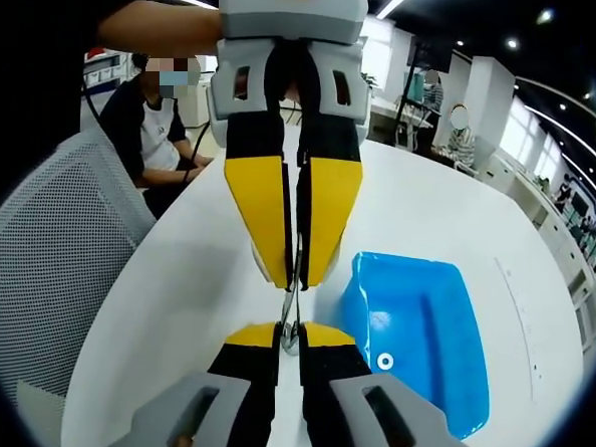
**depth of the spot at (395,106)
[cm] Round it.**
Around 198 cm.

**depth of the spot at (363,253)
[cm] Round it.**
Around 17 cm.

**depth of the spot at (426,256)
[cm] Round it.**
Around 26 cm.

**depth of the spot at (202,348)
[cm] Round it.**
Around 14 cm.

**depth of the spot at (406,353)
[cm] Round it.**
Around 15 cm.

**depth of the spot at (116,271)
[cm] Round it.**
Around 19 cm.

